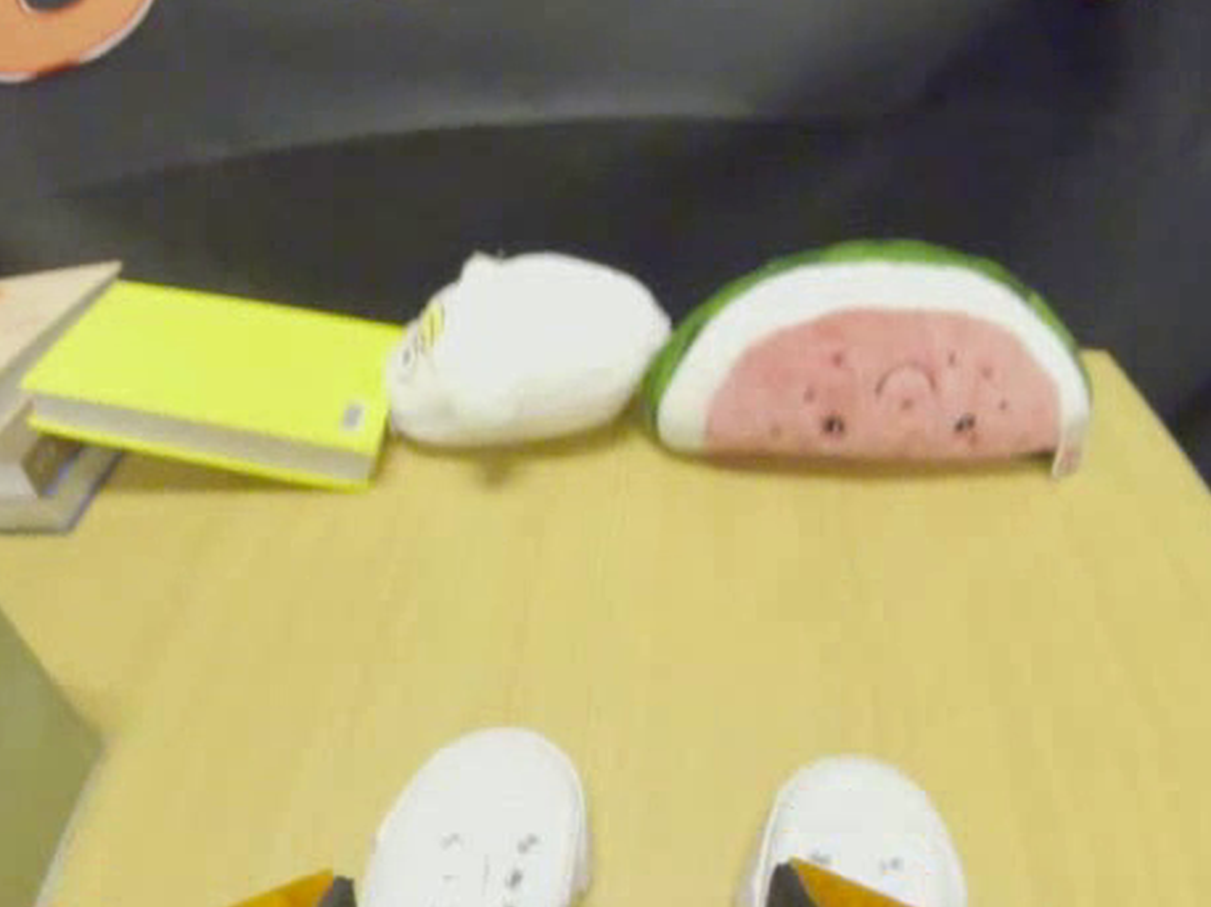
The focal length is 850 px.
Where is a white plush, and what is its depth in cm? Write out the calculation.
Position in the image: (527, 350)
Edge pixels: (388, 357), (665, 343)
Size in the image = √((665 − 388)² + (357 − 343)²) = 277 px
Real size ≈ 18.2 cm
Distance = focal length × real size ÷ size in the image = 850 × 18.2 ÷ 277 = 55.8 cm
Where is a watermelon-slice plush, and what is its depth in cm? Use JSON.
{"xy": [873, 355], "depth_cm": 47.1}
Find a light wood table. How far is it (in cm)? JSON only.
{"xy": [1125, 699], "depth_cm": 34.8}
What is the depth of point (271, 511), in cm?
54.0
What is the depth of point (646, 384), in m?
0.554
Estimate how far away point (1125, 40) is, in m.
0.483
